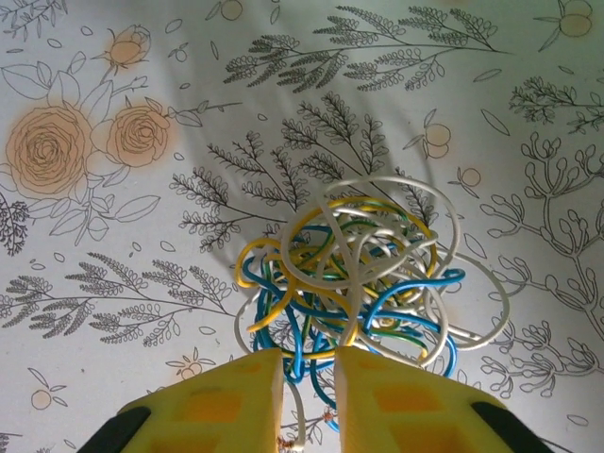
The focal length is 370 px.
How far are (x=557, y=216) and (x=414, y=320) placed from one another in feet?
0.214

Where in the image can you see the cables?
(360,273)

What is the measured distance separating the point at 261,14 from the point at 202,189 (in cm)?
7.6

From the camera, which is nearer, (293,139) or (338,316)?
(338,316)

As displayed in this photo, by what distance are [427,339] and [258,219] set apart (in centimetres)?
7.8

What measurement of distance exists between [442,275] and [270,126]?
8.7 centimetres

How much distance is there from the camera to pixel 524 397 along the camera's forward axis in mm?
130

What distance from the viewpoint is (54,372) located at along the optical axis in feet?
0.488

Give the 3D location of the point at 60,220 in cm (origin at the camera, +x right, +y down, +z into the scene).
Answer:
(-10.3, -0.2, 15.4)

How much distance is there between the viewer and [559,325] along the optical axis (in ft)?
0.428

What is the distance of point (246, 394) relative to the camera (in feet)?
0.226

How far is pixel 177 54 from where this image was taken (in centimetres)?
15.4

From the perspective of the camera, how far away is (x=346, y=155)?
0.143 m

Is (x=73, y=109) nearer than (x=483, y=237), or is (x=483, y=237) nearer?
(x=483, y=237)

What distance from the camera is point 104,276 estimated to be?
0.491 feet

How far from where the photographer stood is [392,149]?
5.57 inches

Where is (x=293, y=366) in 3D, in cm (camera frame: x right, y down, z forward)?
(-0.4, 5.2, 13.5)
